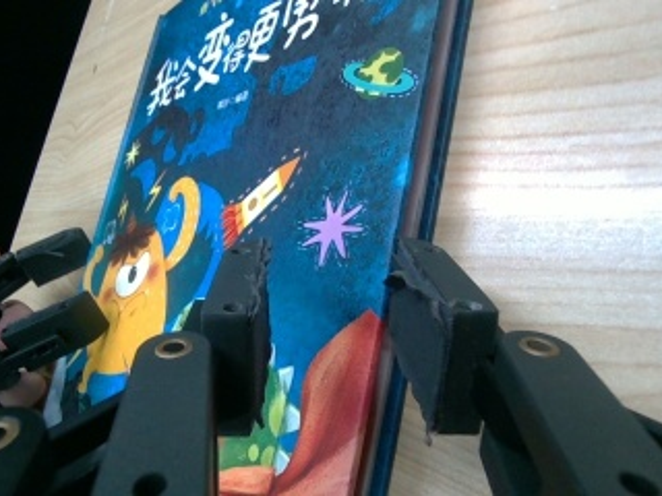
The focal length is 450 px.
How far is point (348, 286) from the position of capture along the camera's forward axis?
119 millimetres

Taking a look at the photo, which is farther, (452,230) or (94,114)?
(94,114)

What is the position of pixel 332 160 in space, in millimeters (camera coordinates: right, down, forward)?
(0, -28, 142)

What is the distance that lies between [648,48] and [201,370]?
4.45 inches

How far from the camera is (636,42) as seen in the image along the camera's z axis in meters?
0.104

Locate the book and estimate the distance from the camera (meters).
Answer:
[290,133], 0.167 meters

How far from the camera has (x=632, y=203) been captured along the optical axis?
0.097m

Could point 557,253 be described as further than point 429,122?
No

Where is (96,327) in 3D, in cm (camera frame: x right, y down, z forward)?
(-11.1, 3.8, 20.3)

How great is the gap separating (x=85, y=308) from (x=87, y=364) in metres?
0.037

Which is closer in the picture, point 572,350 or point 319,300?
point 572,350

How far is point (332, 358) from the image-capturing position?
0.382ft

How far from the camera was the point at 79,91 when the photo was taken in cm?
39.8

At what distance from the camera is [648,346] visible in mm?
89

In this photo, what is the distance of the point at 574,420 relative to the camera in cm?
5.6

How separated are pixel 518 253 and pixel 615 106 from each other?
1.49 inches

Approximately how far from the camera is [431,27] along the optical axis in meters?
0.136

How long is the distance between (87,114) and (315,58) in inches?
10.86
